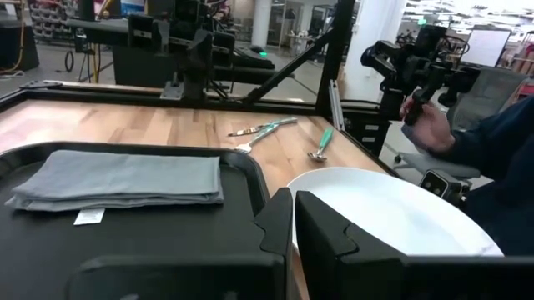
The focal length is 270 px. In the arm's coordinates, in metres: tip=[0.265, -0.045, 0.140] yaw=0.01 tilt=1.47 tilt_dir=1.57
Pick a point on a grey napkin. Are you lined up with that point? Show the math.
Grey napkin: pixel (82, 180)
Spot straight below the gripper: below the image
Error right in the image ≈ -0.224 m
Error up in the image ≈ 0.189 m
Image right, in the arm's axes = (cos(yaw), sin(yaw)) = (cos(0.01), sin(0.01)) = (1.000, 0.010)
Image up, in the arm's axes = (-sin(yaw), cos(yaw)) = (-0.010, 1.000)
Move = error right · image right + error up · image up = -0.224 · (1.000, 0.010) + 0.189 · (-0.010, 1.000) = (-0.226, 0.187) m
New position = tip + move = (0.265, -0.045) + (-0.226, 0.187) = (0.039, 0.142) m
Distance to move = √((-0.226)² + 0.187²) = 0.293 m
Lined up (within 0.02 m)? 0.293 ≥ 0.02, so no
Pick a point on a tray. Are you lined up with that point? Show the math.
Tray: pixel (47, 246)
Spot straight below the gripper: below the image
Error right in the image ≈ -0.197 m
Error up in the image ≈ 0.093 m
Image right, in the arm's axes = (cos(yaw), sin(yaw)) = (cos(0.01), sin(0.01)) = (1.000, 0.010)
Image up, in the arm's axes = (-sin(yaw), cos(yaw)) = (-0.010, 1.000)
Move = error right · image right + error up · image up = -0.197 · (1.000, 0.010) + 0.093 · (-0.010, 1.000) = (-0.198, 0.091) m
New position = tip + move = (0.265, -0.045) + (-0.198, 0.091) = (0.067, 0.046) m
Distance to move = √((-0.198)² + 0.091²) = 0.218 m
Lined up (within 0.02 m)? 0.218 ≥ 0.02, so no
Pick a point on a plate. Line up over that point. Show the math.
Plate: pixel (409, 217)
Spot straight below the gripper: below the image
Error right in the image ≈ 0.197 m
Error up in the image ≈ 0.194 m
Image right, in the arm's axes = (cos(yaw), sin(yaw)) = (cos(0.01), sin(0.01)) = (1.000, 0.010)
Image up, in the arm's axes = (-sin(yaw), cos(yaw)) = (-0.010, 1.000)
Move = error right · image right + error up · image up = 0.197 · (1.000, 0.010) + 0.194 · (-0.010, 1.000) = (0.195, 0.196) m
New position = tip + move = (0.265, -0.045) + (0.195, 0.196) = (0.460, 0.151) m
Distance to move = √(0.195² + 0.196²) = 0.276 m
Lined up before the move (within 0.02 m)? 0.276 ≥ 0.02, so no
